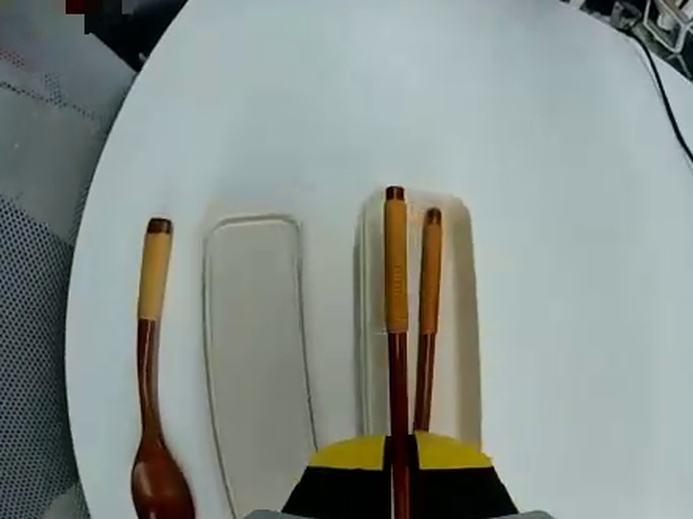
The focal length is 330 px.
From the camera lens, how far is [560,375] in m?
0.15

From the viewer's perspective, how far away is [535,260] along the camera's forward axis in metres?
0.17

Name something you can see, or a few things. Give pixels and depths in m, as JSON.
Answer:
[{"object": "case", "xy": [457, 313], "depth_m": 0.151}, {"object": "chopstick", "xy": [396, 329], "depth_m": 0.120}, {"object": "wooden spoon", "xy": [152, 391], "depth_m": 0.140}, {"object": "white table", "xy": [579, 157], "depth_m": 0.194}, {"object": "lid", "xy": [255, 344], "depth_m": 0.152}]

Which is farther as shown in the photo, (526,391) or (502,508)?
(526,391)

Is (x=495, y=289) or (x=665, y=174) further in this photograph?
(x=665, y=174)

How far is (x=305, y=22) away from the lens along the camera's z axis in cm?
21.8

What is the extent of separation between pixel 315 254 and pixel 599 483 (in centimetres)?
23.5

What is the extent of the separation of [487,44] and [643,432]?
0.34 m

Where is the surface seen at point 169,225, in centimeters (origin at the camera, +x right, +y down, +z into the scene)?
(-9.8, -2.0, 16.4)

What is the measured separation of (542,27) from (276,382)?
403 mm

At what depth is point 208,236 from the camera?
0.17 metres

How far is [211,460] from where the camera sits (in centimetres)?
13.5

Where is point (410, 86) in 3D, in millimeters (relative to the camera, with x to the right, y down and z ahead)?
(39, -118, 200)

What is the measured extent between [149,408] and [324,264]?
12.1cm

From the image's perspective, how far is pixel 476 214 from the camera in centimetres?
17.5

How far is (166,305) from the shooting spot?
0.16 meters

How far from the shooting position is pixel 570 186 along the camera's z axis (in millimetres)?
186

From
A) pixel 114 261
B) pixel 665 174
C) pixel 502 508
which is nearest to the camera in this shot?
pixel 502 508
